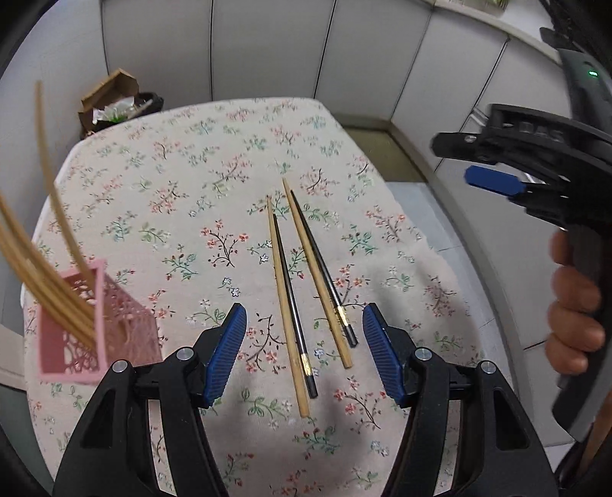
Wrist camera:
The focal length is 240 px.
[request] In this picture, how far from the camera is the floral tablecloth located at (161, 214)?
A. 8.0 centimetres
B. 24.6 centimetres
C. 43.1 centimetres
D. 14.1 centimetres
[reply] B
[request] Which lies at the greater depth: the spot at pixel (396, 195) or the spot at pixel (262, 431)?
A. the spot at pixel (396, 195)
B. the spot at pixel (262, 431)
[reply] A
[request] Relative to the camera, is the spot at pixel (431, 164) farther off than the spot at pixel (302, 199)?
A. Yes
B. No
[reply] A
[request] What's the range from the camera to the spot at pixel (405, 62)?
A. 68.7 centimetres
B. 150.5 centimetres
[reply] A
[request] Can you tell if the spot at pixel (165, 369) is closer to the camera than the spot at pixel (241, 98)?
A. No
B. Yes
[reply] B
